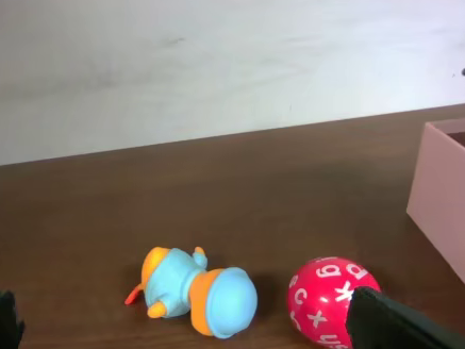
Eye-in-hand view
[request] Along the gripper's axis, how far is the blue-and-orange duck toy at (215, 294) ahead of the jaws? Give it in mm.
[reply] 121 millimeters ahead.
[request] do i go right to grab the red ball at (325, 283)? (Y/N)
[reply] Y.
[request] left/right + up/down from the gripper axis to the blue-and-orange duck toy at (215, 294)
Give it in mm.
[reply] The gripper should go 20 millimeters to the right and 111 millimeters down.
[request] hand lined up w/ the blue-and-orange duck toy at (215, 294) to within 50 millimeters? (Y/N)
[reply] N.
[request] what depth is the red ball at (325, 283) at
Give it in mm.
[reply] That's 237 millimeters.
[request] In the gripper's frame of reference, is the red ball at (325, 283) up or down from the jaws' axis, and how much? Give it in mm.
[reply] For the arm to point straight at the red ball at (325, 283), its up/down shift in the gripper frame is 93 millimeters down.
